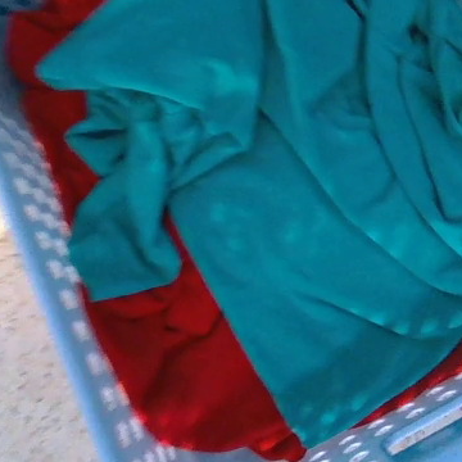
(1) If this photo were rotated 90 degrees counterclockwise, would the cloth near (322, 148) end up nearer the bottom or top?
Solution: Top.
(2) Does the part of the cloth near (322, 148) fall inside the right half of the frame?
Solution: Yes.
